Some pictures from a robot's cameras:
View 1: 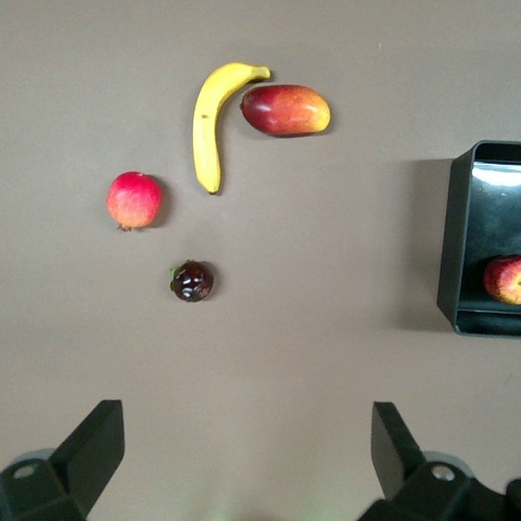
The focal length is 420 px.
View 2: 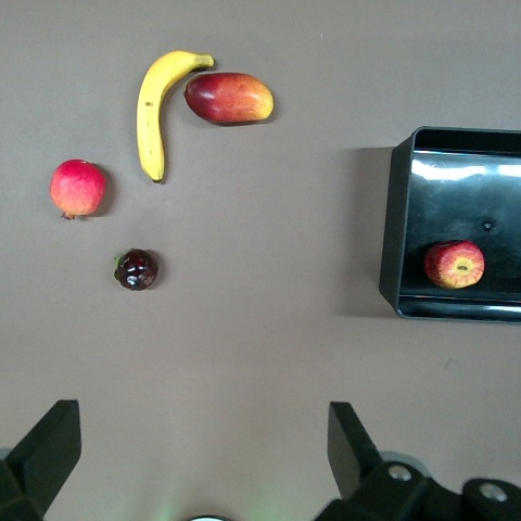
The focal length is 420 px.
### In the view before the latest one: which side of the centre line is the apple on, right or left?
Right.

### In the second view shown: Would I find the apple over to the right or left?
Right.

